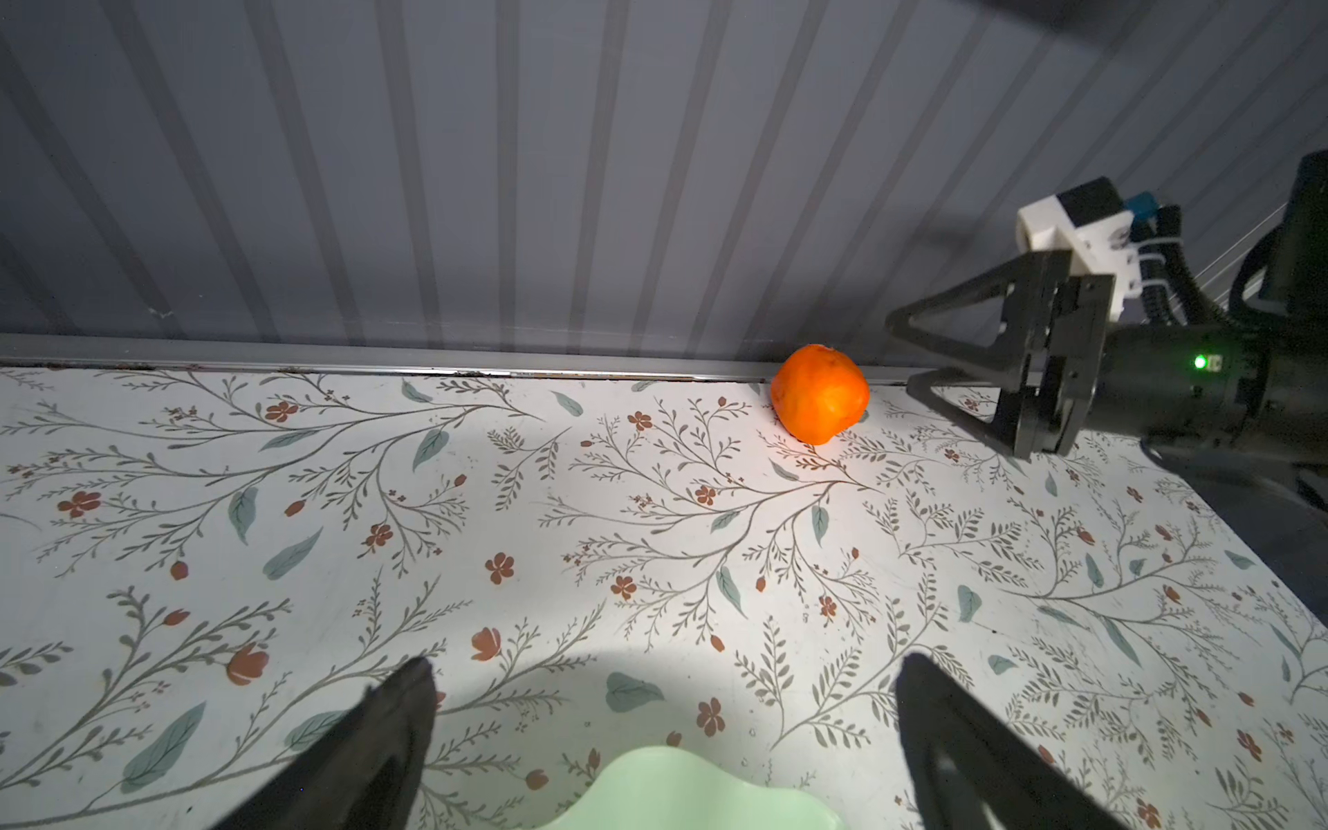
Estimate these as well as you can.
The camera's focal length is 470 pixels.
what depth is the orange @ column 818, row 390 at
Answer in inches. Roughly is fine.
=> 14
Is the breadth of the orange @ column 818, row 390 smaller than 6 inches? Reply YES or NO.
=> YES
